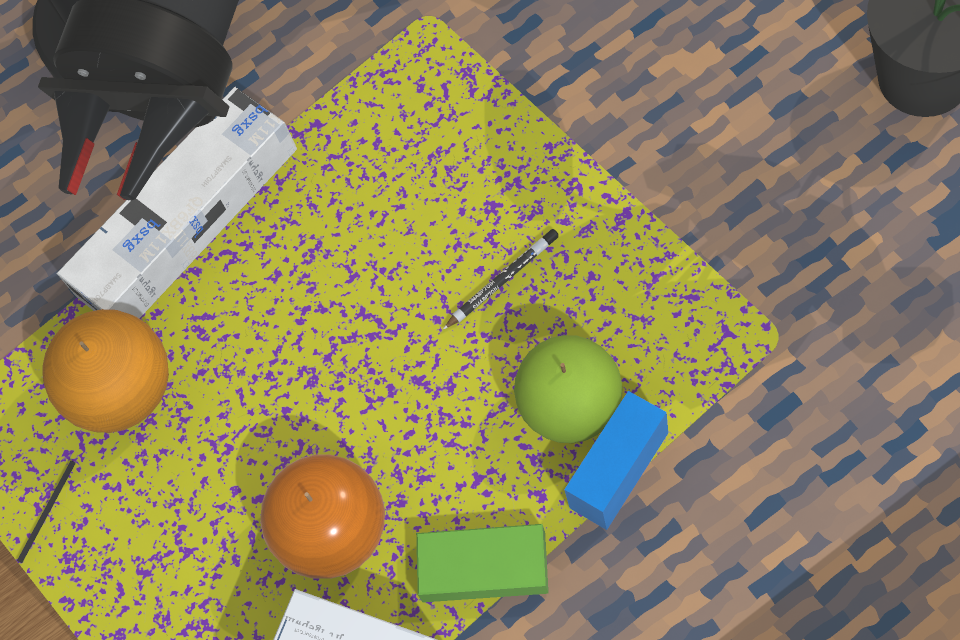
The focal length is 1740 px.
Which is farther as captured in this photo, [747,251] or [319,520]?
[747,251]

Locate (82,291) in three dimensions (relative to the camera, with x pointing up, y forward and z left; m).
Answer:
(0.019, 1.127, 0.258)

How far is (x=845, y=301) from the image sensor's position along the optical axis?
3.606ft

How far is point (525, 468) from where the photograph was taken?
1.082m

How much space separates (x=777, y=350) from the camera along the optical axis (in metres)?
1.092

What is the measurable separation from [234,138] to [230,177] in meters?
0.029

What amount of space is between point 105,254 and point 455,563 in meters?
0.312

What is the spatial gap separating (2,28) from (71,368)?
12.88 inches

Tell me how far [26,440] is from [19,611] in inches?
39.57

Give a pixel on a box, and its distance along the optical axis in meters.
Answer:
[179,209], 1.142 meters

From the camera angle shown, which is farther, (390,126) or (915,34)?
(390,126)

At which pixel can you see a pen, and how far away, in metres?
(502, 278), 1.128 metres

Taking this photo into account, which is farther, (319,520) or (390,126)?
(390,126)

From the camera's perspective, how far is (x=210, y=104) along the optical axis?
0.775 meters

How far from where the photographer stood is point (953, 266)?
3.606 feet

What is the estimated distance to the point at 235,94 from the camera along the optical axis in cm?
117.2

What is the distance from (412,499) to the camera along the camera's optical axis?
108.4 cm

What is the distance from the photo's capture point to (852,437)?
1.064 metres

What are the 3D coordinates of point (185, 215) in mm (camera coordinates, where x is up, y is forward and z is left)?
(69, 1140, 193)
